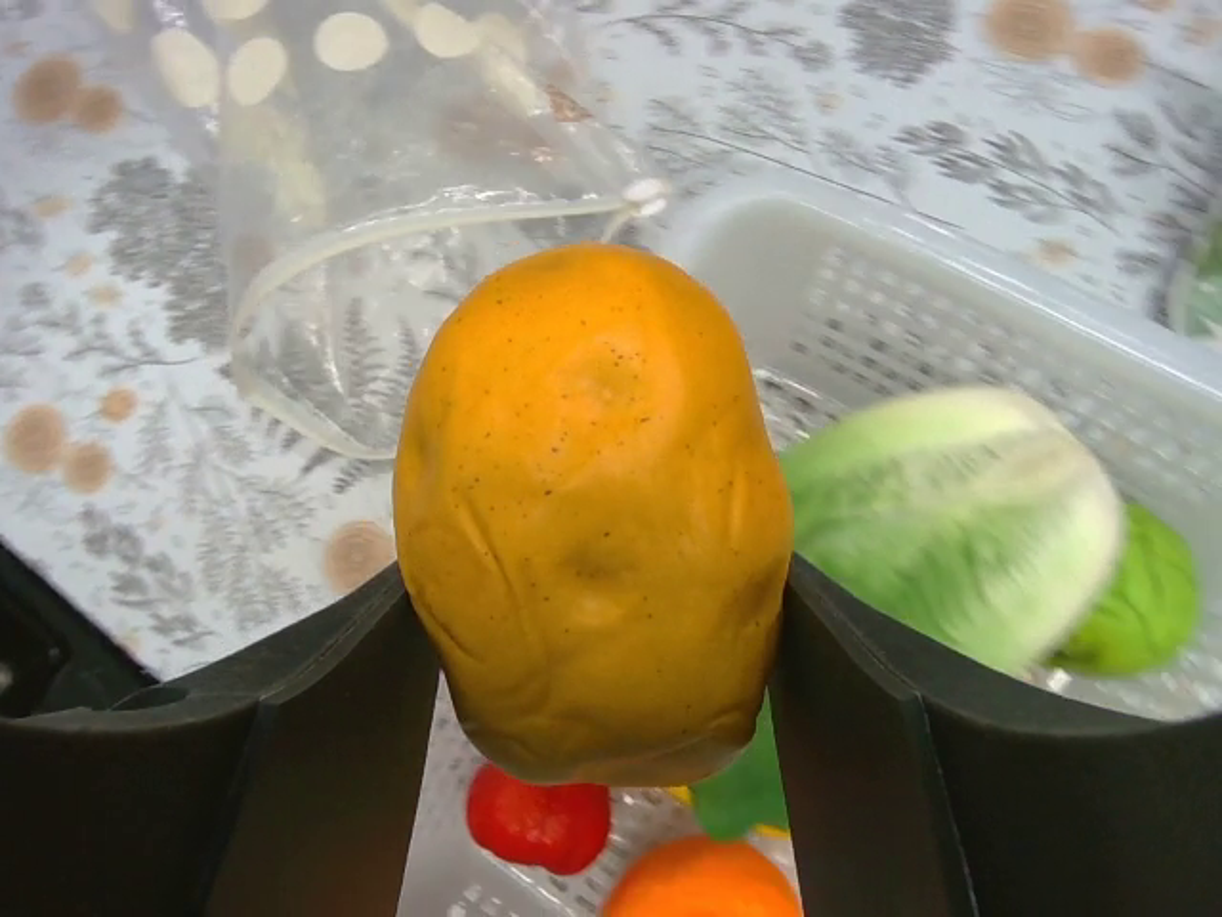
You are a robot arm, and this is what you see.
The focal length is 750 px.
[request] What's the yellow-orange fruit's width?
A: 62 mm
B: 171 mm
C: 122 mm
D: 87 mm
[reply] A
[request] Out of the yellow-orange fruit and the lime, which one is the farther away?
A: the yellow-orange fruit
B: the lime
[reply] B
